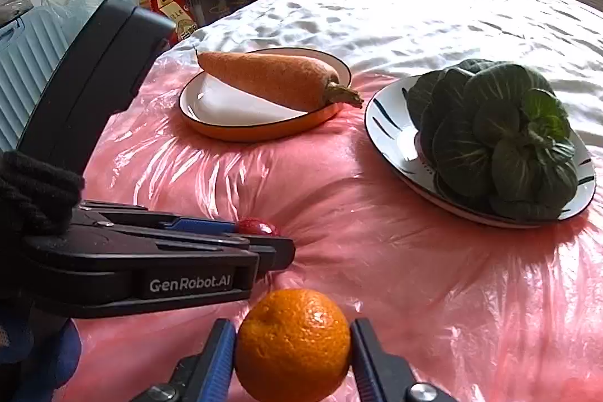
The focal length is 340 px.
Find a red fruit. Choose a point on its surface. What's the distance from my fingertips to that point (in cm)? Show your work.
Where the fingertips would meet: pixel (294, 332), depth ≈ 12.9 cm
Red fruit: pixel (250, 224), depth ≈ 20.0 cm
Forward = object depth − fingertip depth = 20.0 − 12.9 = 7.1 cm
Right of the fingertips ≈ -2.5 cm
Down from the fingertips ≈ -4.4 cm
Distance = √(forward² + right² + down²) = √(7.1² + (-2.5)² + (-4.4)²) = 8.7 cm
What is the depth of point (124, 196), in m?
0.242
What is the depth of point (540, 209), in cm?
16.3
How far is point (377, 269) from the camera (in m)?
0.180
